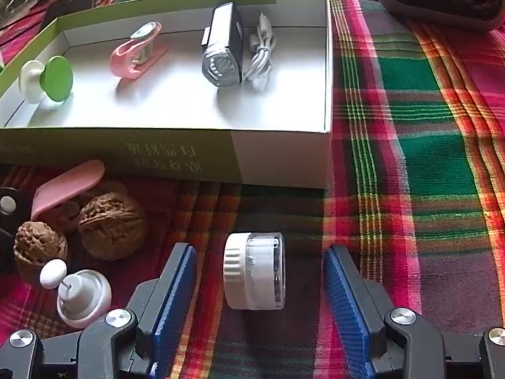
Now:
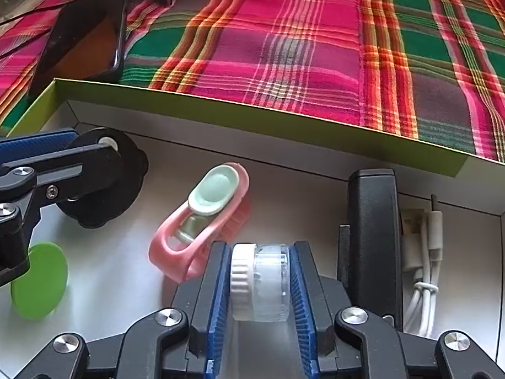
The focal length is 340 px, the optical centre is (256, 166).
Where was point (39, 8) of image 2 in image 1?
[28, 15]
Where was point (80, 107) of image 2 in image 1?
[72, 33]
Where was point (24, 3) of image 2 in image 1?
[14, 15]
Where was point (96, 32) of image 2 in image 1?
[76, 10]
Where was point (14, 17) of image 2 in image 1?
[8, 25]
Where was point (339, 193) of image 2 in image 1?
hidden
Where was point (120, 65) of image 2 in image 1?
hidden
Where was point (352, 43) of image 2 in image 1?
out of view
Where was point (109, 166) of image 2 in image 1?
moved
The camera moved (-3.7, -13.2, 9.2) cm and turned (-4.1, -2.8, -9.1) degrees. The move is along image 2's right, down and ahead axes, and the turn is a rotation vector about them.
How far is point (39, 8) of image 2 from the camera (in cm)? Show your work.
In image 1: (28, 15)
Lens distortion: too large to triangulate
Depth by eye ~ 31.6 cm
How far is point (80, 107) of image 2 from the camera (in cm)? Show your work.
In image 1: (72, 33)
Lens distortion: too large to triangulate
Depth by eye ~ 16.9 cm
